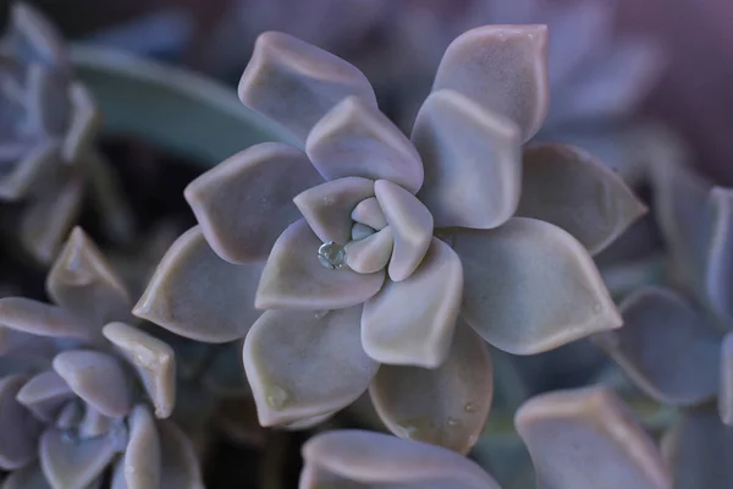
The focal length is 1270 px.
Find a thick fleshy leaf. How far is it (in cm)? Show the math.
Pixel: (532, 286)
Opposite edges: (453, 247), (617, 327)
Size in the image = √((617 - 453)² + (327 - 247)²) = 182 px
True size ≈ 2.9 cm
Depth = focal length × true size / size in the image = 1270 × 2.9 / 182 = 20.2 cm
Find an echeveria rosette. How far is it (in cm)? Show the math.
Pixel: (395, 238)
Opposite edges: (134, 312), (611, 172)
Size in the image = √((611 - 134)² + (312 - 172)²) = 497 px
True size ≈ 7.9 cm
Depth = focal length × true size / size in the image = 1270 × 7.9 / 497 = 20.2 cm
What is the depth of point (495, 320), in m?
0.202
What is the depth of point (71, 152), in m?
0.250
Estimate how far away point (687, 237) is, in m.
0.253
